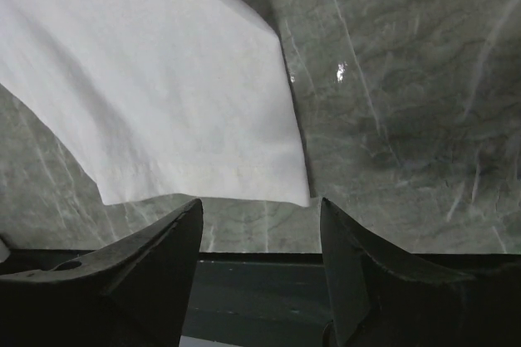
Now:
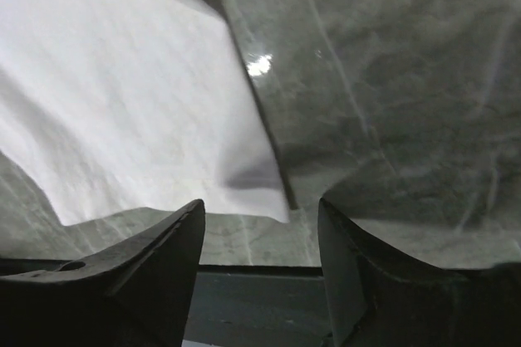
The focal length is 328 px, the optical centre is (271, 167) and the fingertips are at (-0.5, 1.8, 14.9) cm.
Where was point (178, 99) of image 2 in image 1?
[228, 96]
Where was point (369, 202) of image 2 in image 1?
[377, 190]
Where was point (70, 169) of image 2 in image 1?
[120, 154]
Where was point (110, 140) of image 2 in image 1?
[161, 130]
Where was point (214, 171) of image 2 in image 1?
[248, 160]
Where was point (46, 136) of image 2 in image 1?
[106, 124]
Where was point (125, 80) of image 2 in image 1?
[186, 79]
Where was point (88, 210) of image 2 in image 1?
[129, 192]
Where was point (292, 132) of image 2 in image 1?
[320, 128]
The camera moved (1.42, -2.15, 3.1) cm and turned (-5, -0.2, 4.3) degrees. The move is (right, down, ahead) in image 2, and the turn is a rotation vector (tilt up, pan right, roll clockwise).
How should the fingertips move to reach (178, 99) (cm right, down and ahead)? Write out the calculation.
In image 1: (228, 96)
Lens distortion: small
Corrected for the turn = (228, 96) rotated by (5, 0.2, -4.3) degrees = (222, 69)
Disparity in x = 222 - 178 = 44 px
Pixels from centre = 222 - 271 = -49 px
Depth = (focal length * move right - pixels from centre * move ahead) / disparity = (328 * 1.42 - (-49) * 3.1) / 44 = (465.76 - (-151.9)) / 44 = 617.66 / 44 = 14.0 cm
Right of the camera = (x - centre x) * depth / focal length = (178 - 271) * 14.0 / 328 = -4.0 cm
Down from the camera = (y - centre y) * depth / focal length = (99 - 167) * 14.0 / 328 = -2.9 cm
Offset = (right, down, depth) - fingertips = (-4.0, -2.9, 14.0) - (-0.5, 1.8, 14.9) = (-3.5, -4.7, -0.9) cm
Would closing now pinch that exact spot? no
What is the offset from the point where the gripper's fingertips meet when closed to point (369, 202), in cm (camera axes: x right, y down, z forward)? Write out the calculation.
In image 1: (377, 190)
Lens distortion: small
Corrected for the turn = (377, 190) rotated by (5, 0.2, -4.3) degrees = (378, 153)
Disparity in y = 153 - 202 = -49 px
Pixels from centre = 153 - 167 = -14 px
Depth = (focal length * move down - pixels from centre * move ahead) / disparity = (328 * (-2.15) - (-14) * 3.1) / (-49) = (-705.2 - (-43.4)) / (-49) = -661.8 / (-49) = 13.5 cm
Right of the camera = (x - centre x) * depth / focal length = (369 - 271) * 13.5 / 328 = 4.0 cm
Down from the camera = (y - centre y) * depth / focal length = (202 - 167) * 13.5 / 328 = 1.4 cm
Offset = (right, down, depth) - fingertips = (4.0, 1.4, 13.5) - (-0.5, 1.8, 14.9) = (4.5, -0.4, -1.4) cm
Would closing now pinch that exact spot? maybe
